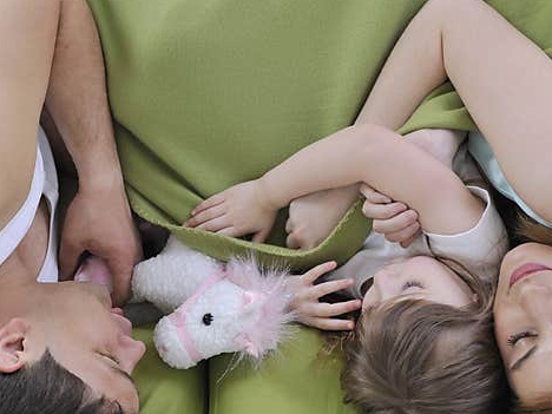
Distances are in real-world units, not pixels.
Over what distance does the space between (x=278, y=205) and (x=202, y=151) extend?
14 cm

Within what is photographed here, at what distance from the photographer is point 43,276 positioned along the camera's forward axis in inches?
53.3

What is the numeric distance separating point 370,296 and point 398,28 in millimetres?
378

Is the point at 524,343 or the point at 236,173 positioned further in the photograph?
the point at 236,173

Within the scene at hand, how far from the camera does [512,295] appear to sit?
4.15 feet

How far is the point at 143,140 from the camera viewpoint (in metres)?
1.44

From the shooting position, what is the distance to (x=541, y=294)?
1.24 meters

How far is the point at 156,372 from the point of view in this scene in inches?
53.9

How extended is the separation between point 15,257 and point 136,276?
20 cm

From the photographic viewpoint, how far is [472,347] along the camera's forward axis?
1.24 m

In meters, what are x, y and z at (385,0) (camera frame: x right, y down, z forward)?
(0.15, -0.28, 1.40)

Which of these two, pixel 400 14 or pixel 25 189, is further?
pixel 400 14

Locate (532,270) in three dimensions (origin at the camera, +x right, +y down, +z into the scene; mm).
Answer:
(317, 80, 1273)

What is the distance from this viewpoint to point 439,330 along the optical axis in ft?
4.08

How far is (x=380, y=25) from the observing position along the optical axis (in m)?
1.40

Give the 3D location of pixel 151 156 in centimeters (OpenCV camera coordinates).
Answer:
(-18, -7, 147)

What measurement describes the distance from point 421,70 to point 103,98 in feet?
1.45

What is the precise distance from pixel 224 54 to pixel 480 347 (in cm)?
51

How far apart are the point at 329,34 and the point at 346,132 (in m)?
0.15

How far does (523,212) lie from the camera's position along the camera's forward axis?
138 cm
